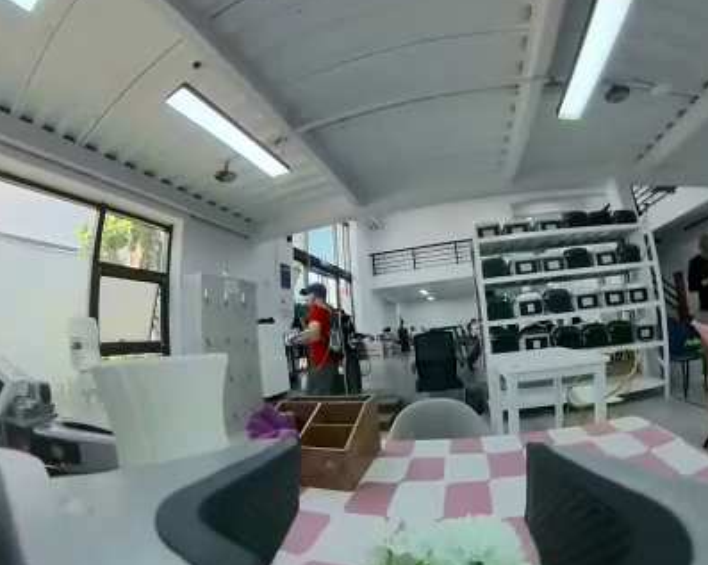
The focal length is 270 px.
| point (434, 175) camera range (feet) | 10.4 |
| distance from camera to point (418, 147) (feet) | 8.7 |
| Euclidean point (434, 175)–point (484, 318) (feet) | 6.3 |
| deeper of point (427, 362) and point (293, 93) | point (427, 362) |
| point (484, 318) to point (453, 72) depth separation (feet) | 2.0 |
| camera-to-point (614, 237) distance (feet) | 7.3 |
